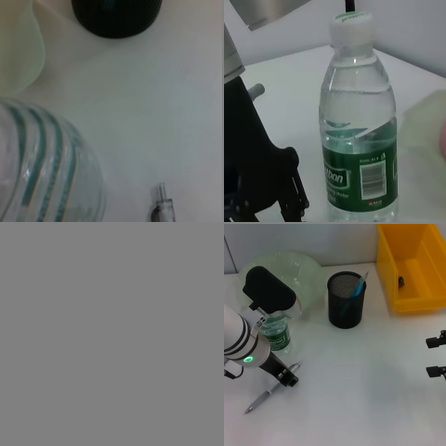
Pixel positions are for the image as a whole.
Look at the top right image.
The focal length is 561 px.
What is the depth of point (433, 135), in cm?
54.5
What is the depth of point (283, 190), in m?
0.430
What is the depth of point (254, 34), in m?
0.934
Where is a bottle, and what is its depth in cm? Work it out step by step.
Location: (359, 131)
Opposite edges: (320, 124), (396, 123)
Apparent size = √((396 − 320)² + (124 − 123)²) = 76 px
Actual size ≈ 5.7 cm
Distance from the camera = focal length × actual size ÷ apparent size = 561 × 5.7 ÷ 76 = 42.1 cm
